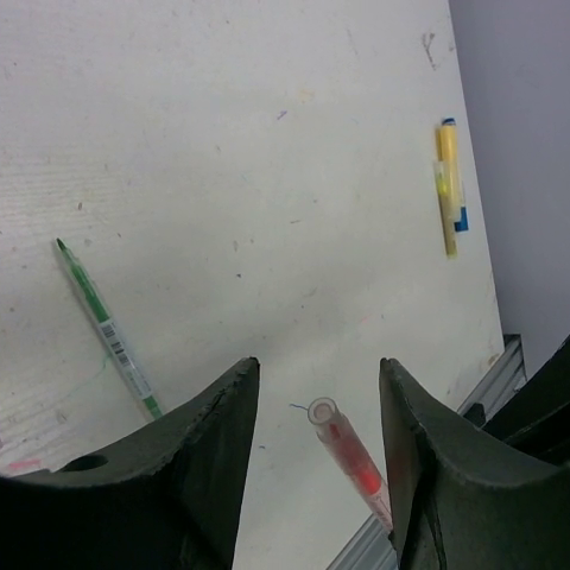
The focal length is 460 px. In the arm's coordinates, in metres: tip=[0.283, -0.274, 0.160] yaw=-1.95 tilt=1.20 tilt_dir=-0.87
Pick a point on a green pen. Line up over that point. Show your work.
Green pen: at (107, 327)
Spot straight below the gripper: (113, 356)
Error right in the image ≈ -0.005 m
Error up in the image ≈ 0.015 m
Image right, in the arm's axes = (cos(yaw), sin(yaw)) = (cos(-1.95), sin(-1.95)) = (-0.370, -0.929)
Image up, in the arm's axes = (-sin(yaw), cos(yaw)) = (0.929, -0.370)
Move = error right × image right + error up × image up = -0.005 × (-0.370, -0.929) + 0.015 × (0.929, -0.370) = (0.016, -0.001) m
Target = tip + move = (0.283, -0.274) + (0.016, -0.001) = (0.299, -0.275) m
Distance to move = √(0.016² + (-0.001)²) = 0.016 m
Lined up before the move (within 0.02 m)? 0.016 < 0.02, so yes
